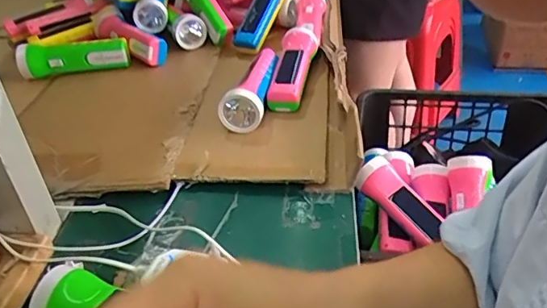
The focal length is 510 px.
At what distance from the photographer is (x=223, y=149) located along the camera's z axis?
1.932 ft

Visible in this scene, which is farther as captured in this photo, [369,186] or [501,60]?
[501,60]

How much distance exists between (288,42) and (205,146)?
22.8cm

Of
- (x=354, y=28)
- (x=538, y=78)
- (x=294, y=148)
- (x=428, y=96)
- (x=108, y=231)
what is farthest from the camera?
(x=538, y=78)

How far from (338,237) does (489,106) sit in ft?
1.595

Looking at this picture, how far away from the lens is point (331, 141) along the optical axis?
23.91 inches

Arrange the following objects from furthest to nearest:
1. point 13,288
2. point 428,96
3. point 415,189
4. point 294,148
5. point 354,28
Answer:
1. point 354,28
2. point 428,96
3. point 415,189
4. point 294,148
5. point 13,288

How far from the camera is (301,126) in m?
0.634

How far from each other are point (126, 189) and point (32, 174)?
0.097 m

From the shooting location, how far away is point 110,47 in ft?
2.581

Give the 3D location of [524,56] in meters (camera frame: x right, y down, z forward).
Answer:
(1.077, -0.420, 2.162)

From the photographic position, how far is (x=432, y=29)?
1626 millimetres

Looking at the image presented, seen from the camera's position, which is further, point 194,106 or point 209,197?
point 194,106

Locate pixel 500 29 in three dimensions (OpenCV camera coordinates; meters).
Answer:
(0.990, -0.543, 2.203)

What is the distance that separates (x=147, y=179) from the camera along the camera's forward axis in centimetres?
54.8

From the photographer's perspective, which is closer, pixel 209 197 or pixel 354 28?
pixel 209 197

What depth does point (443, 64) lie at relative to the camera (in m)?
1.757

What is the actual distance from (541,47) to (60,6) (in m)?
1.954

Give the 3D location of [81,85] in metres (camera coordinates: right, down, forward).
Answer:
(-0.297, -0.106, 0.790)

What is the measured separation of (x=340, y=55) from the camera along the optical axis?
0.715 m

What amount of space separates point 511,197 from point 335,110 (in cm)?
35.6

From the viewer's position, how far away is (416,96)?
2.836ft

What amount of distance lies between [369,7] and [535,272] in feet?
2.850
